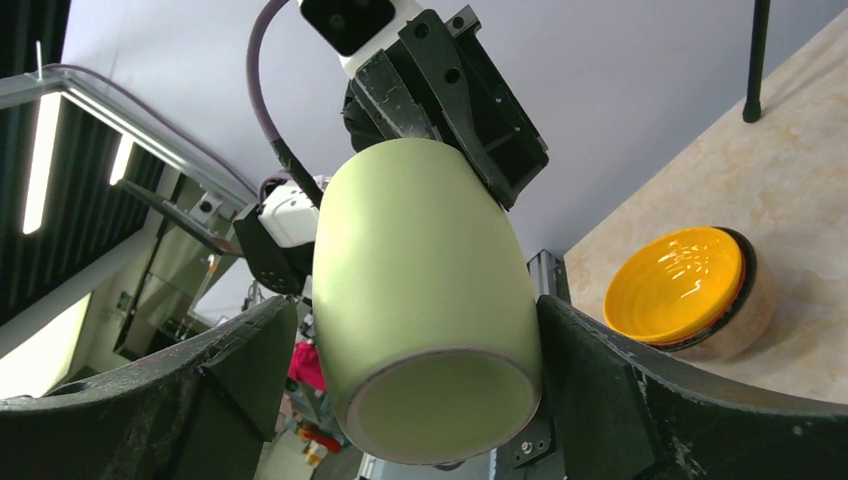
Which half of the frame is the worse place to drop a tool that must not touch the yellow-orange bowl at (675, 282), left or right? right
If this photo were flipped top-to-bottom, on which side would the yellow-orange bowl at (675, 282) appear, right or left? right
